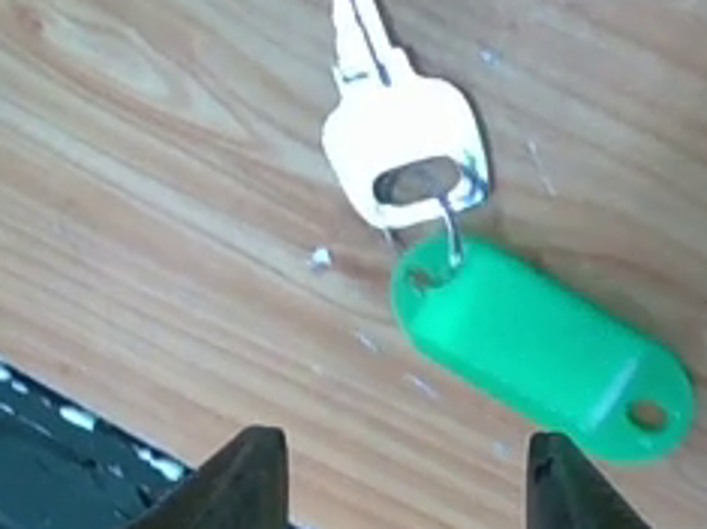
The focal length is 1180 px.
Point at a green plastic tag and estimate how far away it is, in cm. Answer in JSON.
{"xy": [494, 317], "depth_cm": 17.3}
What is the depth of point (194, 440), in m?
0.218
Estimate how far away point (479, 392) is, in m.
0.185
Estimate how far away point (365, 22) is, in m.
0.163
